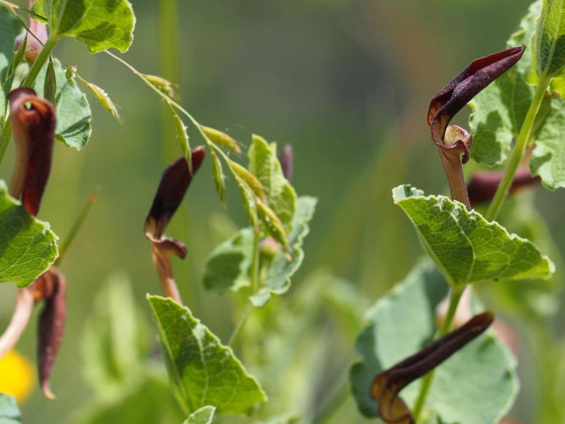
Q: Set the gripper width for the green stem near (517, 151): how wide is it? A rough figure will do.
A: 2 mm.
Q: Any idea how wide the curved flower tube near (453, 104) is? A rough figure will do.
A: 9 mm.
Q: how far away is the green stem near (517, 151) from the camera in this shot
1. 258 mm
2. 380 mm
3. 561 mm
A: 1. 258 mm
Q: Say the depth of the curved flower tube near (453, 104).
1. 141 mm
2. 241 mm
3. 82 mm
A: 2. 241 mm
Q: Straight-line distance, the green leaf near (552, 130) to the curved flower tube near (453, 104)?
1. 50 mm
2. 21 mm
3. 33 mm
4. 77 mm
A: 3. 33 mm
